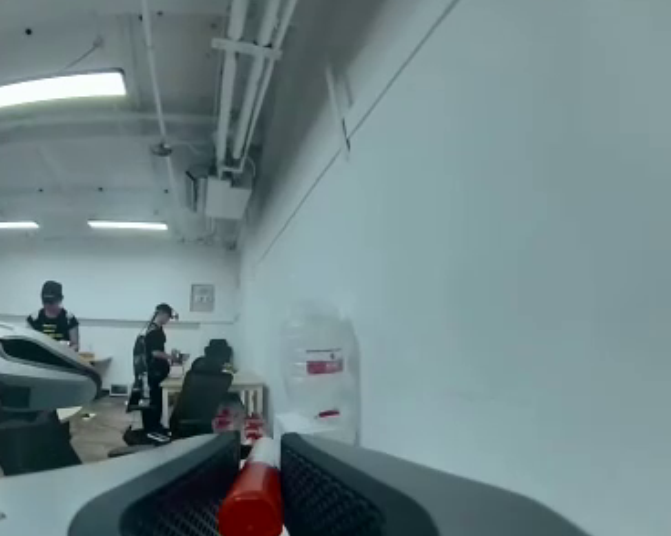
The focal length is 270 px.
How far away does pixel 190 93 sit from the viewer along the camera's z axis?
2083mm

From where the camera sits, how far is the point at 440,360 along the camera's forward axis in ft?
2.373

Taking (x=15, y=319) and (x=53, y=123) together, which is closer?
(x=53, y=123)

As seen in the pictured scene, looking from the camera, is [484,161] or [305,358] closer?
[484,161]

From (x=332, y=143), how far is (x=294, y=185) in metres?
0.606

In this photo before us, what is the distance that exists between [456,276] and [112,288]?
179.75 inches

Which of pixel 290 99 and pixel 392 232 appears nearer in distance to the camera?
pixel 392 232

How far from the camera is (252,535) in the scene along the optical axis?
0.184 feet

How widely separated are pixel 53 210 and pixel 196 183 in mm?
2608

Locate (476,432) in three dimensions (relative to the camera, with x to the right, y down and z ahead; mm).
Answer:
(350, 371, 574)

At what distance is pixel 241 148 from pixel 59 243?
3.807 metres

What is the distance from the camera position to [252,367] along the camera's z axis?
2.906 m

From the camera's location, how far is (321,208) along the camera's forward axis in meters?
1.489

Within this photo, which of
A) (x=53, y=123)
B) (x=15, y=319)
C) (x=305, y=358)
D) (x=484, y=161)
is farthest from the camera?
(x=15, y=319)

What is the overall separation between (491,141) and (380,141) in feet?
1.615

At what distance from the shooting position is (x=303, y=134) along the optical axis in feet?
5.938

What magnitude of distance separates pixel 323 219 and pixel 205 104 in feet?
6.144

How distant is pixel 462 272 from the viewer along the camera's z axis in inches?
27.19

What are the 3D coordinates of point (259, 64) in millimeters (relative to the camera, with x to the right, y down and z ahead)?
(-355, -1124, 1317)

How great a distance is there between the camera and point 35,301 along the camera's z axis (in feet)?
8.909

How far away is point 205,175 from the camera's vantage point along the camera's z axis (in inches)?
96.25

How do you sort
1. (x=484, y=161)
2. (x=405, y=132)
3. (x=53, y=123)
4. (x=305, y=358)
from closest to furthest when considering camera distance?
(x=484, y=161)
(x=405, y=132)
(x=305, y=358)
(x=53, y=123)

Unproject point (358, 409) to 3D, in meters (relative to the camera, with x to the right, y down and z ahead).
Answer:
(0.109, 0.558, 1.033)
